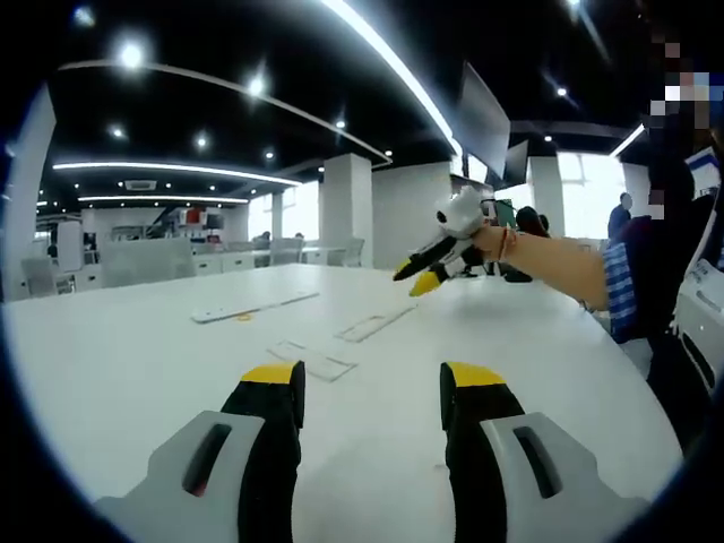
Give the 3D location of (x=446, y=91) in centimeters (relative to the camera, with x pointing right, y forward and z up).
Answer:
(96.5, 232.7, 223.9)

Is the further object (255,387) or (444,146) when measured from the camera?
(444,146)

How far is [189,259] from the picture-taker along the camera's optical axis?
0.885m

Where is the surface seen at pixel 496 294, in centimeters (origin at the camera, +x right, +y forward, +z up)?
(28.6, 49.1, -6.1)

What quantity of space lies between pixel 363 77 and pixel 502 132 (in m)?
2.162

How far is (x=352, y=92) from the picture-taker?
2.556 meters

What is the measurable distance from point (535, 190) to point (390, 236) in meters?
3.313

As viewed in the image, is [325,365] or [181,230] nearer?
[325,365]

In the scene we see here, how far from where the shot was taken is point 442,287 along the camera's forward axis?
0.587 meters

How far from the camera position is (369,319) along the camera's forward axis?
376 mm

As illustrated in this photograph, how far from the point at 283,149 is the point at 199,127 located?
1.787 m

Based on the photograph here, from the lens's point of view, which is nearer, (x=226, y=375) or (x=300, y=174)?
(x=226, y=375)

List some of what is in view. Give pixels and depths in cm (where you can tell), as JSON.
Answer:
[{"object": "white table", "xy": [136, 373]}, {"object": "flat clear strip", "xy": [373, 326]}, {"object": "long white strip", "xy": [255, 308], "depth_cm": 42.5}, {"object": "person", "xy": [651, 272]}]

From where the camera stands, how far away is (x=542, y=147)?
11.273ft

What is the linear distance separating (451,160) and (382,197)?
175.5cm

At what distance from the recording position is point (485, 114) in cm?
83.2

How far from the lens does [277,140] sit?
11.934 ft

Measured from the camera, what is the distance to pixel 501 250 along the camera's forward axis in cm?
38.8
